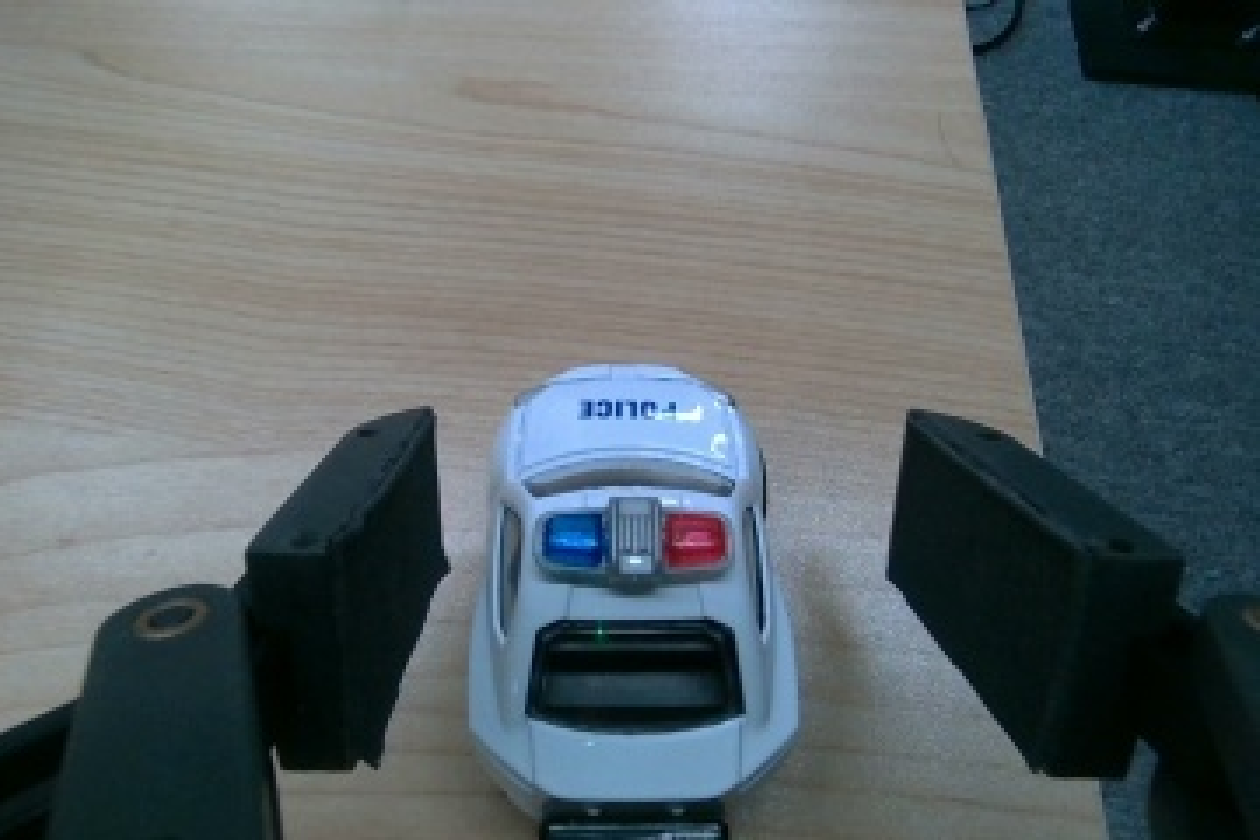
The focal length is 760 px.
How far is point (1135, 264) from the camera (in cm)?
93.3
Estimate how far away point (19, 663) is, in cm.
11.5
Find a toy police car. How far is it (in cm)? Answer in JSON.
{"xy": [631, 593], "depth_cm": 8.5}
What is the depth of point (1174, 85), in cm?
107.1
